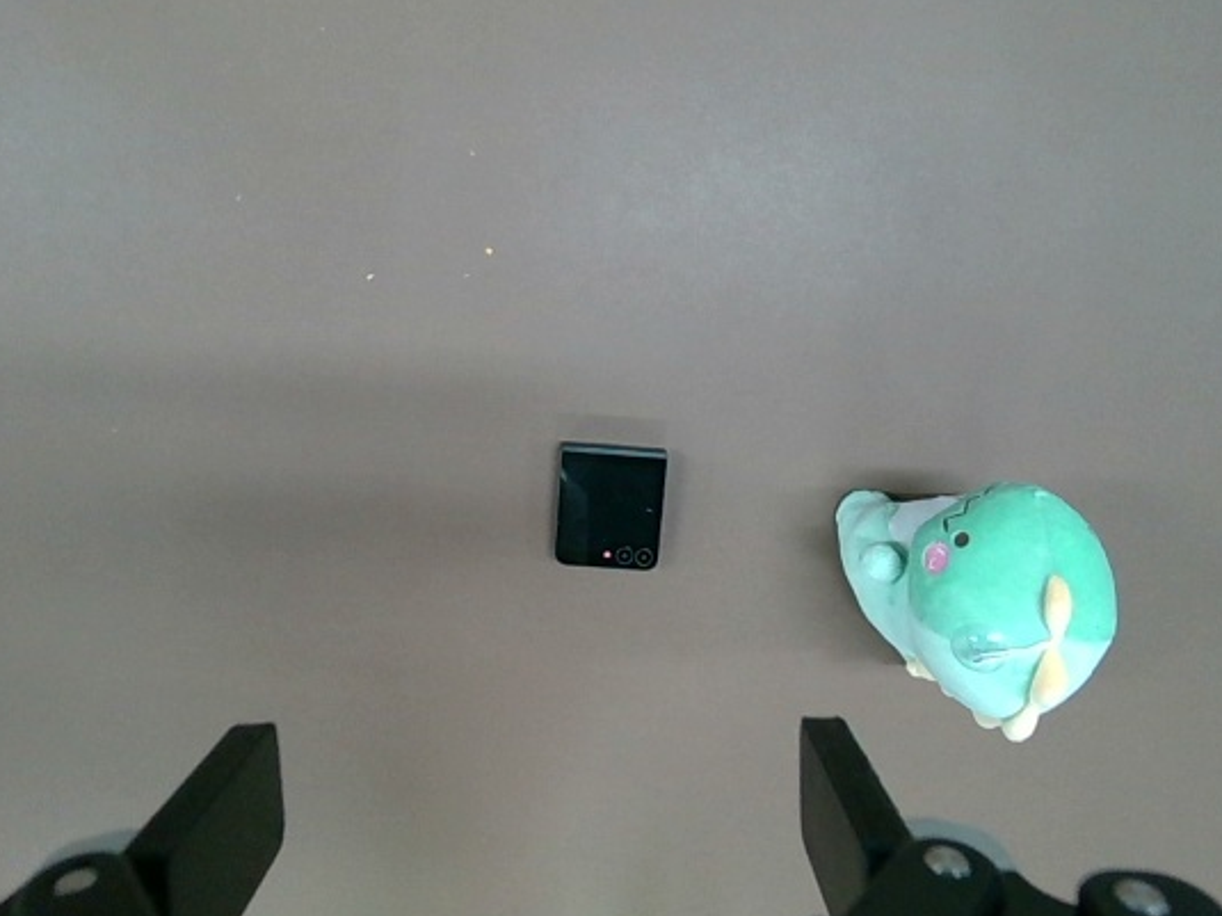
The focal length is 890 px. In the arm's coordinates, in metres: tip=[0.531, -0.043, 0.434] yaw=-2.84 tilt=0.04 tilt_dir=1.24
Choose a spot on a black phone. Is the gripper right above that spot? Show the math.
Black phone: at (611, 485)
Spot straight below the gripper: (591, 407)
Offset right in the image ~ 0.012 m
Offset up in the image ~ -0.052 m
Image right, in the arm's axes = (cos(yaw), sin(yaw)) = (cos(-2.84), sin(-2.84)) = (-0.955, -0.297)
Image up, in the arm's axes = (-sin(yaw), cos(yaw)) = (0.297, -0.955)
Move = offset right * image right + offset up * image up = 0.012 * (-0.955, -0.297) + (-0.052) * (0.297, -0.955) = (-0.027, 0.046) m
New position = tip + move = (0.531, -0.043) + (-0.027, 0.046) = (0.504, 0.003) m
Length of the move = sqrt((-0.027)**2 + 0.046**2) = 0.053 m
Lined up (within 0.02 m)? 0.053 >= 0.02, so no
